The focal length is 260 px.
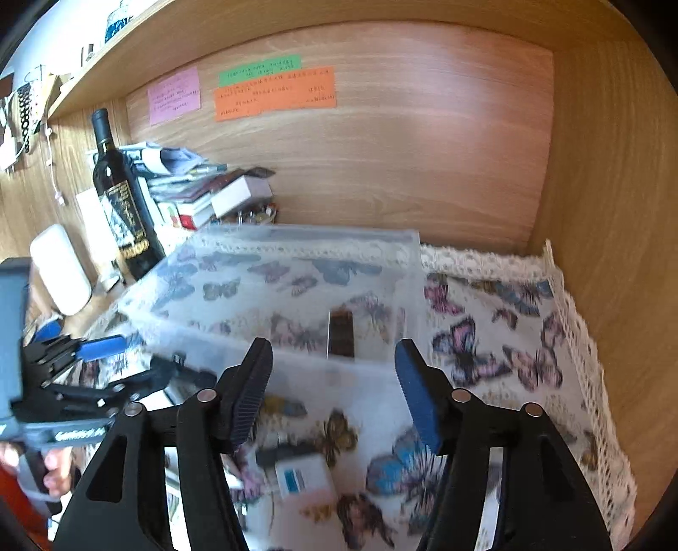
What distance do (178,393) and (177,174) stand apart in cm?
33.8

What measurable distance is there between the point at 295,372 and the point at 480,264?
0.852 feet

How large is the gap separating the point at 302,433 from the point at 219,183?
1.132 feet

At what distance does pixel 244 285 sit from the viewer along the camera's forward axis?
31.4 cm

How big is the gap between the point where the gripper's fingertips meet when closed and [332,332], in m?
0.108

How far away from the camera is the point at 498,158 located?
0.926ft

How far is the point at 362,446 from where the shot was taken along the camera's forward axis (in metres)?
0.160

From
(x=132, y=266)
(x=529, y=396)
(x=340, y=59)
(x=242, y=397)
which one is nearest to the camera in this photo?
(x=242, y=397)

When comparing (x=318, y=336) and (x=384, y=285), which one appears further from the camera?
(x=384, y=285)

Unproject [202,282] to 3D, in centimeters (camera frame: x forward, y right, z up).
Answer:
(32.1, -17.4, -0.2)

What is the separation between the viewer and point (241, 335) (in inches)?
9.81

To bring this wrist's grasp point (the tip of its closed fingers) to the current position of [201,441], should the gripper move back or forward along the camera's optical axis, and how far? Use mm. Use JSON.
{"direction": "back", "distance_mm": 76}

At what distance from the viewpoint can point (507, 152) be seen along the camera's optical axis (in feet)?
0.892

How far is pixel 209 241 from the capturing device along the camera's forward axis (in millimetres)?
357

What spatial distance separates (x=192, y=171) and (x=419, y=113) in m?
0.351

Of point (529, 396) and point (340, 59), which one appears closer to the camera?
point (529, 396)

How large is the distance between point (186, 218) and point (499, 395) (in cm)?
45.3

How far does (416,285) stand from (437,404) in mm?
238

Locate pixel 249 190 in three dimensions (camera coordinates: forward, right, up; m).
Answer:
(0.345, -0.119, 0.129)

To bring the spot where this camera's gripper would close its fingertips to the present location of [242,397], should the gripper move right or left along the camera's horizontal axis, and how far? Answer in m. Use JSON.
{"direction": "left", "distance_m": 0.031}

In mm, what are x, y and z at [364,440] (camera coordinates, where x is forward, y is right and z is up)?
(164, 23, -116)

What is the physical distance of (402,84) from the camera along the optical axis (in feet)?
0.865

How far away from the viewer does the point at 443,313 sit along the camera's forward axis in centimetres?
25.8

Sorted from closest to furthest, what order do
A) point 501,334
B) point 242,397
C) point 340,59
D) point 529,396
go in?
1. point 242,397
2. point 529,396
3. point 501,334
4. point 340,59

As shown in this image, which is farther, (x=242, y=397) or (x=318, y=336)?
(x=318, y=336)

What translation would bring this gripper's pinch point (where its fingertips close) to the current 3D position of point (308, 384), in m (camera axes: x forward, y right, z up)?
(0.075, -0.021, -0.049)

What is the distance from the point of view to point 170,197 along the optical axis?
0.326 meters
